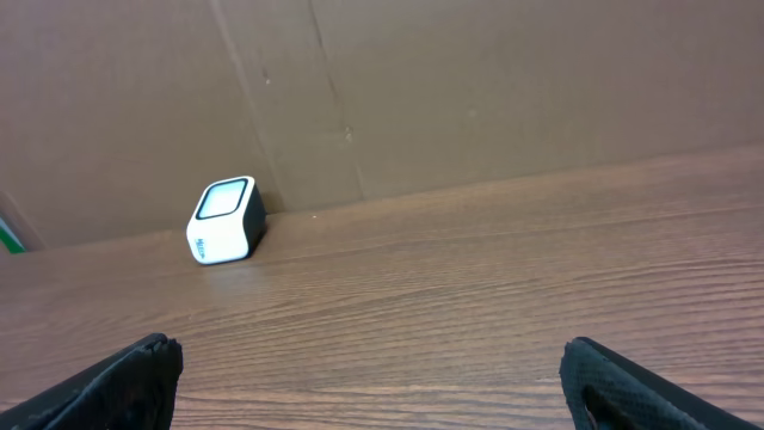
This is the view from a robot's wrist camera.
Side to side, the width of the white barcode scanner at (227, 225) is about 12cm.
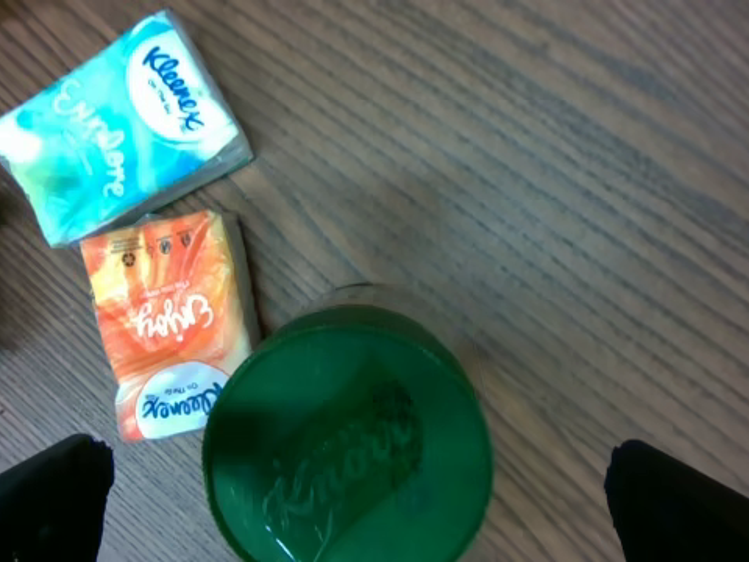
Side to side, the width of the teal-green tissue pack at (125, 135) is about 5cm.
